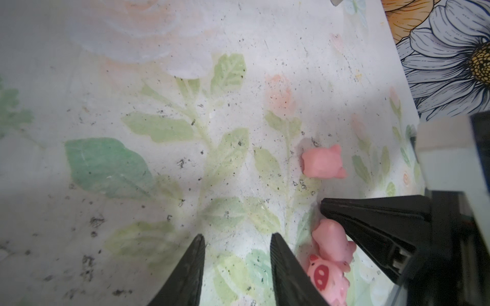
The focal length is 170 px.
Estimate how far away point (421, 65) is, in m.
0.463
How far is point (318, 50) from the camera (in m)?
0.242
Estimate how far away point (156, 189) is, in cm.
11.4
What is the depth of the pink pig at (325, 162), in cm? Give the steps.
Physical size: about 4.0 cm
Edge pixels: (304, 167), (342, 160)
Size in the image = sqrt((342 - 304)^2 + (167 - 160)^2) = 39 px
Depth = focal length * physical size / size in the image = 170 * 4.0 / 39 = 17.4 cm
